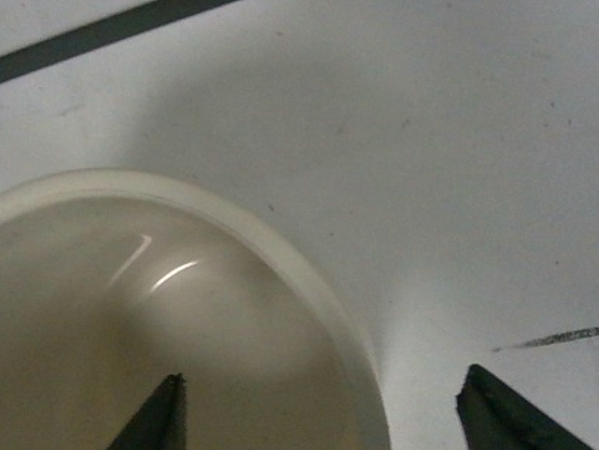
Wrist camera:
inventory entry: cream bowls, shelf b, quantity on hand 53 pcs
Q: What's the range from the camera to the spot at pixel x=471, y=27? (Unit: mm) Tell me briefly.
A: 177 mm from the camera.
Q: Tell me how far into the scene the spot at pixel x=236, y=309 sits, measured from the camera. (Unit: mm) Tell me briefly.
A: Looks like 174 mm.
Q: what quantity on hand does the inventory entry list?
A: 53 pcs
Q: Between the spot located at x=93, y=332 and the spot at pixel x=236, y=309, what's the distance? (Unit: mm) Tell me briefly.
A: They're about 42 mm apart.
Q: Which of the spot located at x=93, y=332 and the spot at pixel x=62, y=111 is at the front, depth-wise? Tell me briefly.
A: Looks like the spot located at x=93, y=332.
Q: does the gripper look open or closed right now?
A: it looks open, with its two dark fingertips apart.
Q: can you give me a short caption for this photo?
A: pale round dish on a scuffed white surface
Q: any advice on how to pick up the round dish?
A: grip it gently by the rim
